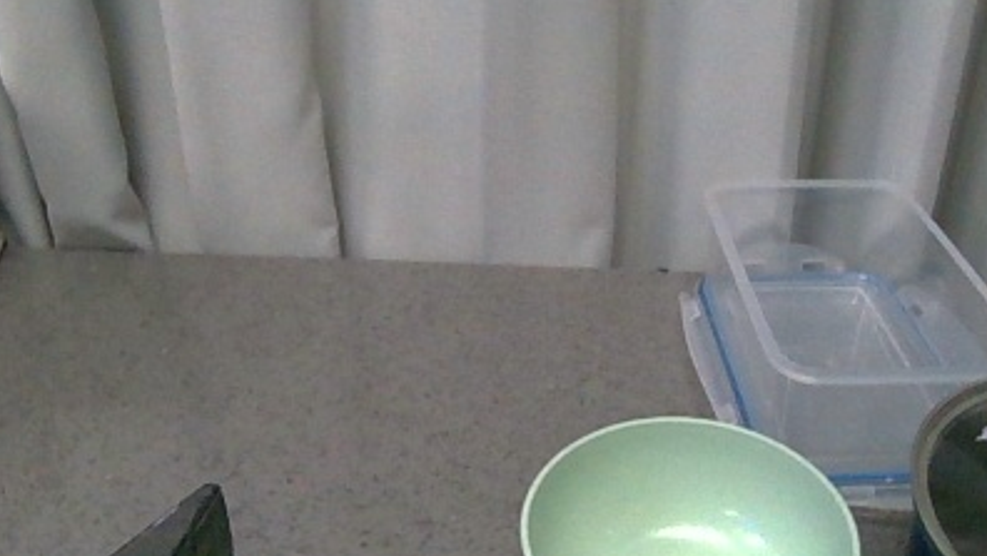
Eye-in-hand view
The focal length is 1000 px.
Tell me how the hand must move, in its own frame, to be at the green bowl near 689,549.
right: 0.058 metres; down: 0.253 metres; forward: 0.249 metres
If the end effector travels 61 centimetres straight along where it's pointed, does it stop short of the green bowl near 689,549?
no
